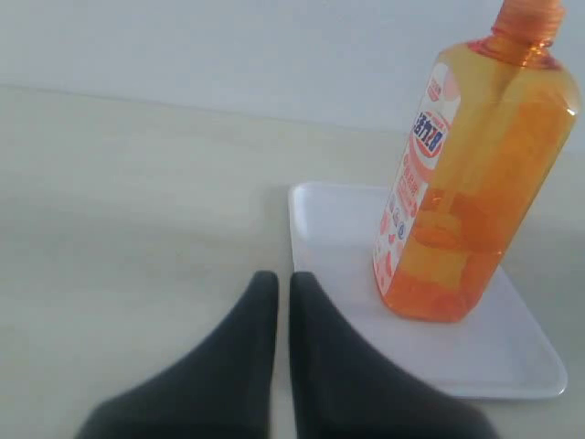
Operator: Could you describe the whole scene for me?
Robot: An orange, see-through bottle with a printed label stands on a white tray, on the right side of a pale tabletop. The rest of the table is mostly empty, with a light wall behind it. Dark, blurry gripper fingers show at the bottom of the view.
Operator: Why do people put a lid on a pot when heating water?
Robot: A lid keeps the heat in, so the water boils sooner.
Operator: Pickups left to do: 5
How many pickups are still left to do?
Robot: There are 5 pickups left to do.
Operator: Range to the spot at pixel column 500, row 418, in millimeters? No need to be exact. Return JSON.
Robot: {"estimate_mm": 301}
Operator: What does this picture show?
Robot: It shows an orange bottle on a white tray on a light table, with a dark gripper in the foreground.
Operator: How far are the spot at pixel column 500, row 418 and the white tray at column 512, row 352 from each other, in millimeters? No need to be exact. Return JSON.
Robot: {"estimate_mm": 64}
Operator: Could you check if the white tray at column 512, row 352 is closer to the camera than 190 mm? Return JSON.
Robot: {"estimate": false}
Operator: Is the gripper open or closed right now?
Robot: Almost closed, with a narrow gap.
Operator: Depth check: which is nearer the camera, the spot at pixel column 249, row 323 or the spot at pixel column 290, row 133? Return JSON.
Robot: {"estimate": "spot at pixel column 249, row 323"}
